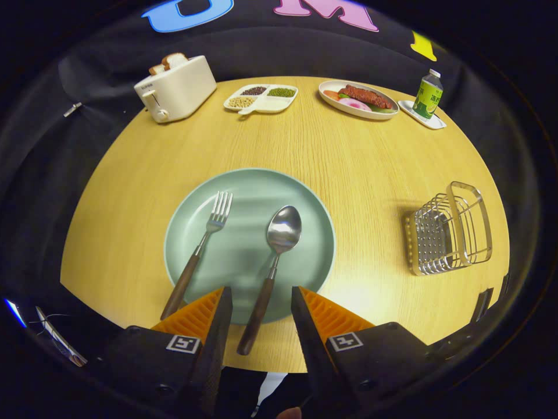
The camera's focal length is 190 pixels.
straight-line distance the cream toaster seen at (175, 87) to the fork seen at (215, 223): 14.6 inches
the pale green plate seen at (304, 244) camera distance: 8.7 inches
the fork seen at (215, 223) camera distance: 9.3 inches
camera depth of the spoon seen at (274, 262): 8.3 inches
